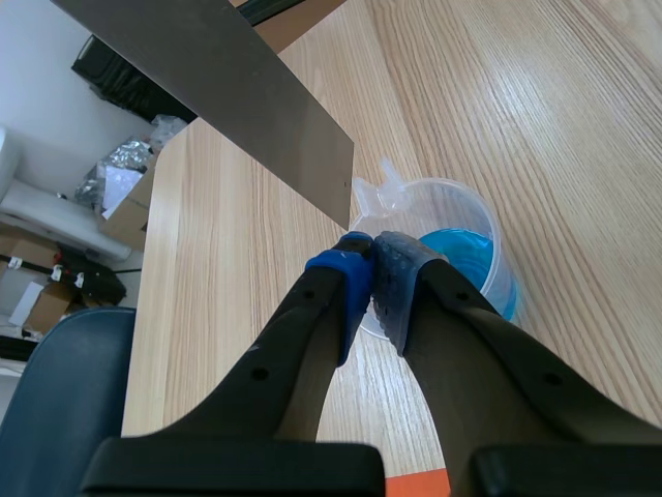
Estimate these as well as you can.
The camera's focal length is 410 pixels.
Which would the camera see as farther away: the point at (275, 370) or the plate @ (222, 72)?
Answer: plate @ (222, 72)
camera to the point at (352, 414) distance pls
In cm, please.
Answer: 29.5
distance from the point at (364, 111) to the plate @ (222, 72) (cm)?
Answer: 32.8
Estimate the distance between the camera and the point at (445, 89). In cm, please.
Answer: 36.1
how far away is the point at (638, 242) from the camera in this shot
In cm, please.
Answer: 23.2
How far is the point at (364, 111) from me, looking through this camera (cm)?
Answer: 41.2
